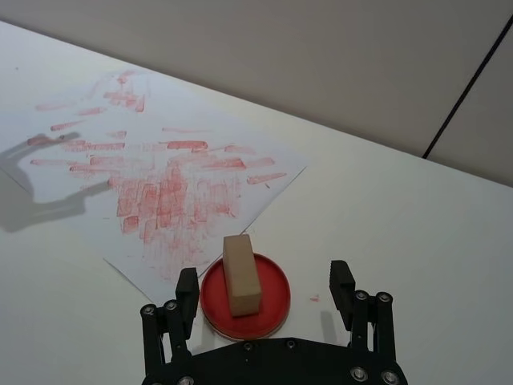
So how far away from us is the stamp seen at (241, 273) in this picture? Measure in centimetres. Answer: Roughly 20.3 centimetres.
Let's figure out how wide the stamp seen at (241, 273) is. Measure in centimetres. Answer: Roughly 2.1 centimetres.
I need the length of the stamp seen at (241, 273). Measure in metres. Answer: Roughly 0.054 metres.
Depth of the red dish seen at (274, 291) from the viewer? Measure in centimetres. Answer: Roughly 23.2 centimetres.
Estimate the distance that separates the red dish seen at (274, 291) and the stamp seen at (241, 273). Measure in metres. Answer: Roughly 0.042 metres.
